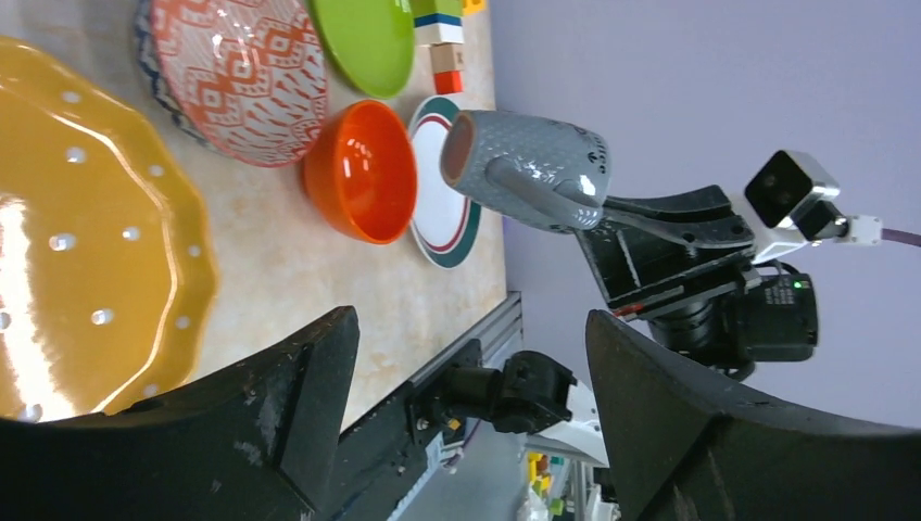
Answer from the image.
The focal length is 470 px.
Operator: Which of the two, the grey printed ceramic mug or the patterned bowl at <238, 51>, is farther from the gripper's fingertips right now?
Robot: patterned bowl
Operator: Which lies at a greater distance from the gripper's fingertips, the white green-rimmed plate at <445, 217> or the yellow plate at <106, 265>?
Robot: white green-rimmed plate
